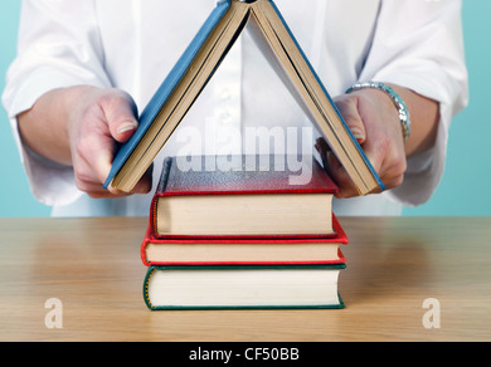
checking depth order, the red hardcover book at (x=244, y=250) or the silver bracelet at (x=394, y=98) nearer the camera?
The red hardcover book

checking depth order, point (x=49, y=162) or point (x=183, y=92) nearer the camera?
Point (x=183, y=92)

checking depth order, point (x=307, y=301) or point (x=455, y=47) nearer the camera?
Point (x=307, y=301)

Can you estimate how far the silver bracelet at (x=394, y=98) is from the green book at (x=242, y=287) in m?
0.253 metres

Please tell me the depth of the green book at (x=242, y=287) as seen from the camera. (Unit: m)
0.714 metres

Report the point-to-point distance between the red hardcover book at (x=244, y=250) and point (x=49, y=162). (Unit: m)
0.442 metres

